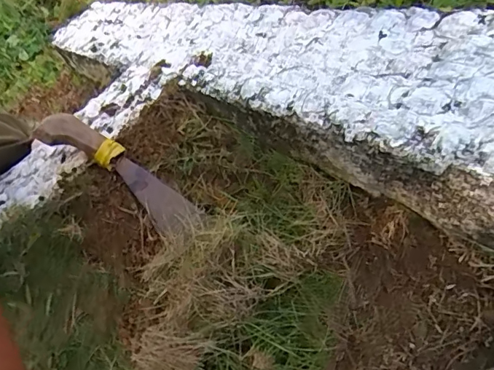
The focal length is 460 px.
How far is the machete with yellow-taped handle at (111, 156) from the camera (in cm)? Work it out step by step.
Endpoints: (46, 117), (189, 225)
Physical size ≈ 21.8 cm
Size in pixels = √((189 - 46)² + (225 - 117)²) = 179 px
Depth = focal length · physical size / size in pixels = 460 · 21.8 / 179 = 56.0 cm
